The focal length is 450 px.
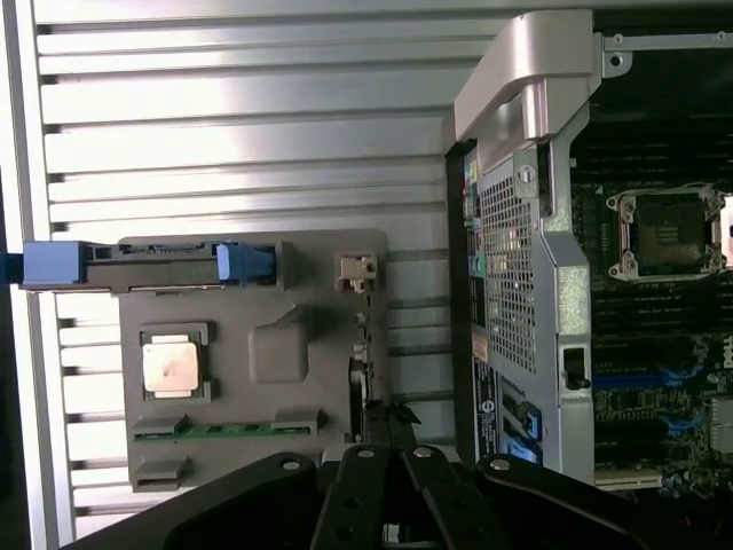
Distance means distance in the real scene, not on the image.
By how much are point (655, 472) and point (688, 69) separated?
303 mm

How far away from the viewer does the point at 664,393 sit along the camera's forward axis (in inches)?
14.54

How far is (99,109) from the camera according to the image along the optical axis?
0.368 meters

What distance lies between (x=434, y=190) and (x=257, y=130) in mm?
156

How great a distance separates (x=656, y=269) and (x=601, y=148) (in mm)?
109

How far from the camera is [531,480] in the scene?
0.095 metres

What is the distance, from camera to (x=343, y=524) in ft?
0.250

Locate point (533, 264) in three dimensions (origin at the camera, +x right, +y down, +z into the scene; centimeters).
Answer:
(8.8, -0.9, 23.7)

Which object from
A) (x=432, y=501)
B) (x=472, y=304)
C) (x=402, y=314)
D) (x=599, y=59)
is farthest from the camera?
(x=402, y=314)

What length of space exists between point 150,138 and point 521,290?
0.315 metres

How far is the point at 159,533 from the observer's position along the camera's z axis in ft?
0.248

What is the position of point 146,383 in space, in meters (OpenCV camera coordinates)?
(-0.173, 0.081, 0.353)

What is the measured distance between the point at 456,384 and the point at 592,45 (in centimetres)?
25.5

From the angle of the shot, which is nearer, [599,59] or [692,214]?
[599,59]

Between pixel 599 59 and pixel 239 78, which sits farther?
pixel 239 78

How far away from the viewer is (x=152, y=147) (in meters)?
0.371

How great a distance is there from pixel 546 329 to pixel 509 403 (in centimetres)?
13.9

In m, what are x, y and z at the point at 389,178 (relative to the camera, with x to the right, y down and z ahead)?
(0.020, -0.085, 0.377)

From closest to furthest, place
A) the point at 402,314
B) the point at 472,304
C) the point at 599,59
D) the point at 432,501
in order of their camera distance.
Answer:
the point at 432,501 → the point at 599,59 → the point at 472,304 → the point at 402,314

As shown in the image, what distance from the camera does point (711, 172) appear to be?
1.190ft

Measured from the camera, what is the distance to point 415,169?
14.84 inches

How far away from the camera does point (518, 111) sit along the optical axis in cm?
23.1

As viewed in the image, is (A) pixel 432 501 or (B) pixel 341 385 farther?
(B) pixel 341 385
